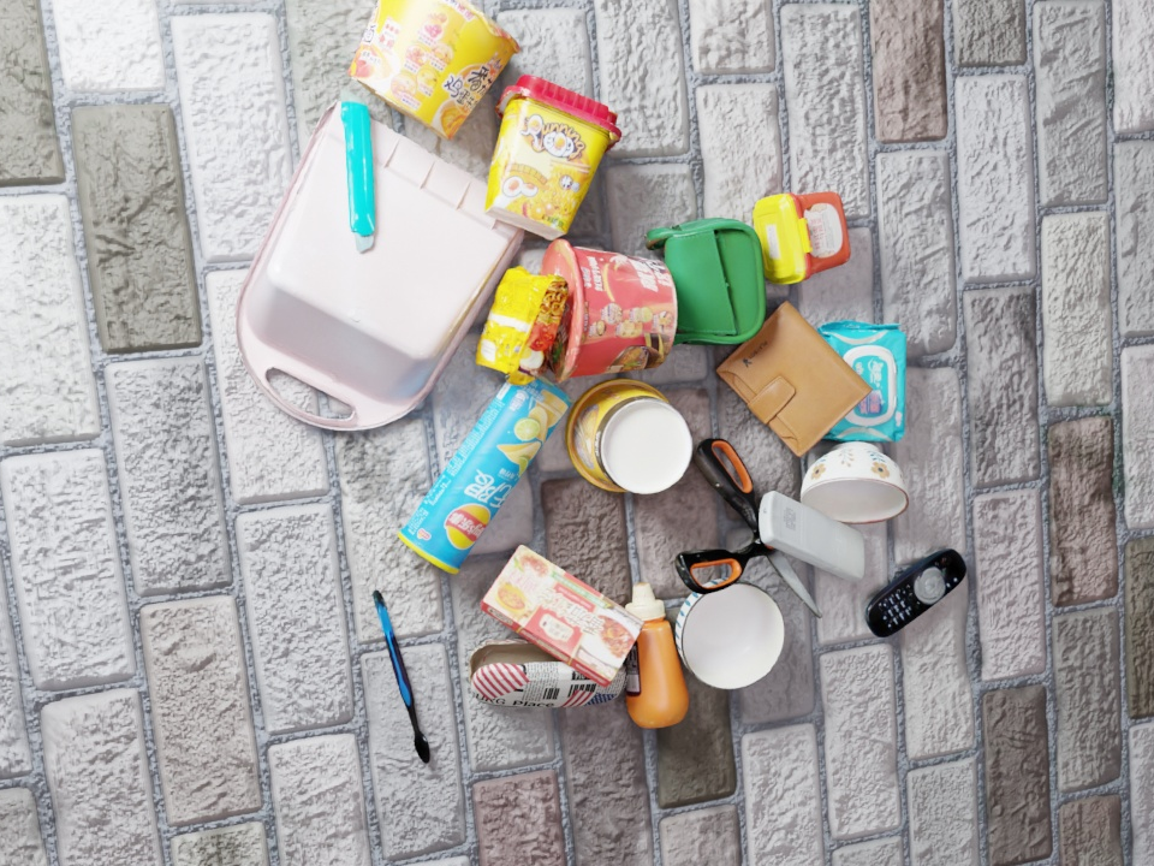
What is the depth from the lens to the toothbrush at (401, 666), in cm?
112.9
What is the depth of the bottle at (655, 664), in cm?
116.7
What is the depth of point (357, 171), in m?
1.024
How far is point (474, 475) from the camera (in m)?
1.061
